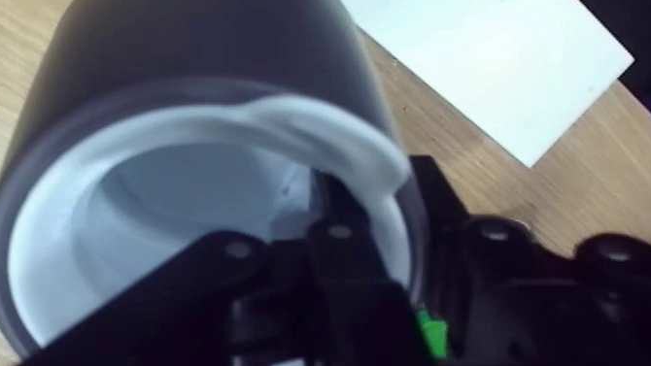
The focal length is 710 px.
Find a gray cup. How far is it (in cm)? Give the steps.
Location: (206, 100)
Edges: (4, 163), (385, 105)
Size in the image = √((385 - 4)² + (163 - 105)²) = 385 px
Real size ≈ 7.5 cm
Depth = focal length × real size / size in the image = 710 × 7.5 / 385 = 13.8 cm
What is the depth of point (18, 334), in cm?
15.1
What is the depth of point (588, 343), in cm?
9.1
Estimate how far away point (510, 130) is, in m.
0.368
